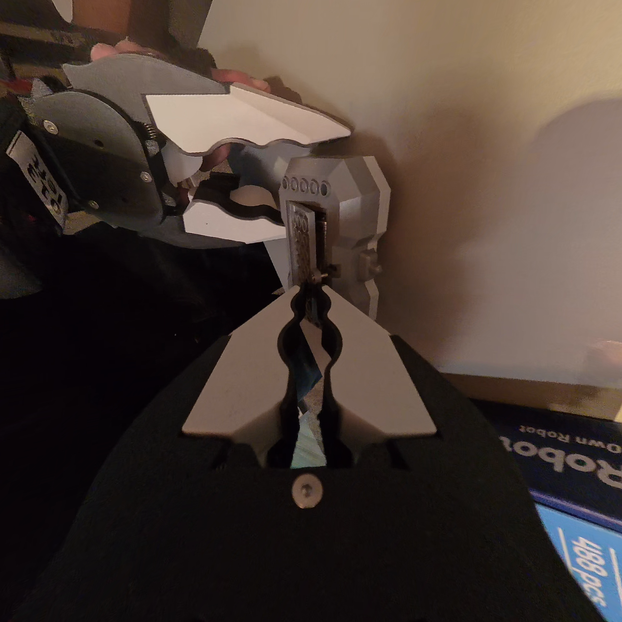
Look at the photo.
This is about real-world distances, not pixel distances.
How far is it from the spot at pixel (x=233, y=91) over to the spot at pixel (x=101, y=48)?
About 3.6 inches.
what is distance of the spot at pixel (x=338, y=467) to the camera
About 8.1 inches.
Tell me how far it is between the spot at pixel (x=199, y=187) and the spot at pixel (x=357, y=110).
About 4.2 inches.
